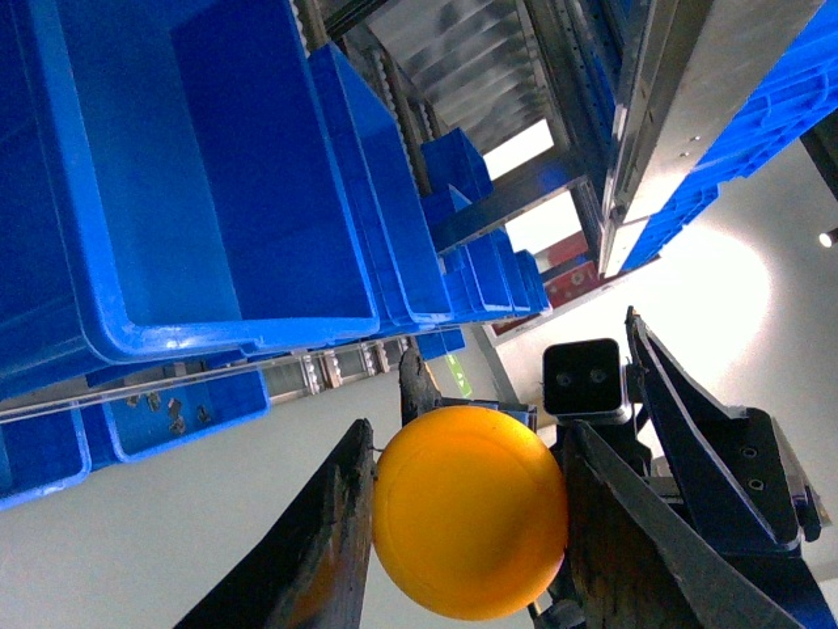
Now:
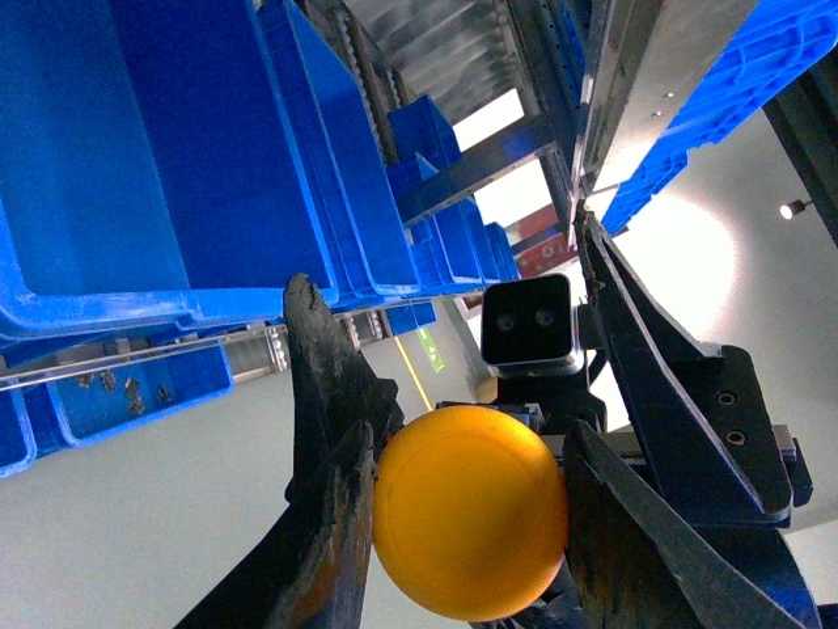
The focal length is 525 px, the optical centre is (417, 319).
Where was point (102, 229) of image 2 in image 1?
[167, 262]
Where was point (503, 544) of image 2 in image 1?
moved
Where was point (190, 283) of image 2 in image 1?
[241, 312]
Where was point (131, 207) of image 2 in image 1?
[191, 241]
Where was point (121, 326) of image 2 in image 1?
[192, 353]
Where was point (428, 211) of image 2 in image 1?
[461, 241]
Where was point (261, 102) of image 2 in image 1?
[311, 145]
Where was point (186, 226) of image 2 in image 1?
[239, 257]
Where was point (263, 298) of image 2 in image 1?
[314, 327]
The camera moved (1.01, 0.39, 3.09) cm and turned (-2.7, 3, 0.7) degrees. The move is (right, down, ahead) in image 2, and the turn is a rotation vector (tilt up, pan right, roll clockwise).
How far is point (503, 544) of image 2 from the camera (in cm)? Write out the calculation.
Same point in image 1: it moved, so can't triangulate
Estimated depth ≈ 8.8 cm
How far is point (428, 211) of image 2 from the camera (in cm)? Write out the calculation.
Same point in image 1: (461, 241)
Lens distortion: small
With the camera's turn undone = (461, 241) rotated by (2.7, -3, -0.7) degrees = (433, 215)
Shift in x = 433 - 428 = 5 px, too small to triangulate
Estimated depth ≈ 97.4 cm
